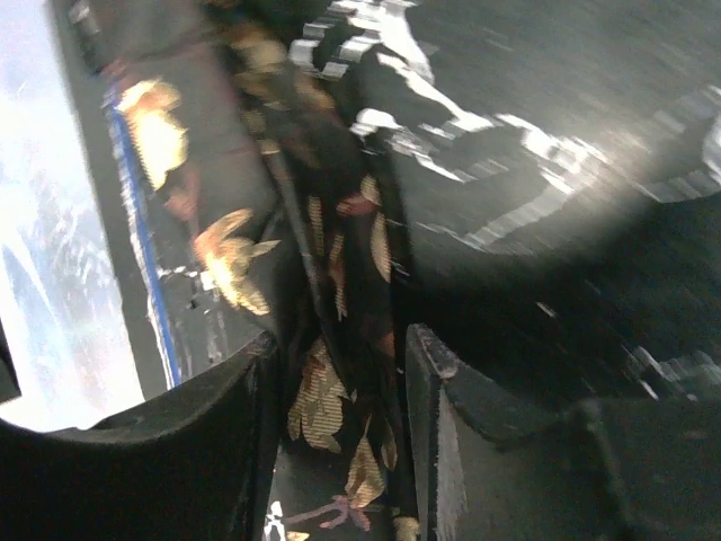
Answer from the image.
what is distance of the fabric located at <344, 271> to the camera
It's about 14.4 centimetres away.
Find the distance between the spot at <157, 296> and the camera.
About 28.6 centimetres from the camera.
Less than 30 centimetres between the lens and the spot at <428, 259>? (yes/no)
Yes.
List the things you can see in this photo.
Dark patterned fabric, black gripper fingers, a blue strip, a pale shiny surface
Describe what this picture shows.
Two black gripper fingers are close to folded dark fabric with gold leaf-like and white patterns, with a pale shiny surface at the left.
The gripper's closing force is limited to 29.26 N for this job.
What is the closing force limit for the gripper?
The closing force limit is 29.26 N.
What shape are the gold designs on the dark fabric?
They are shaped like leaves or flower petals.
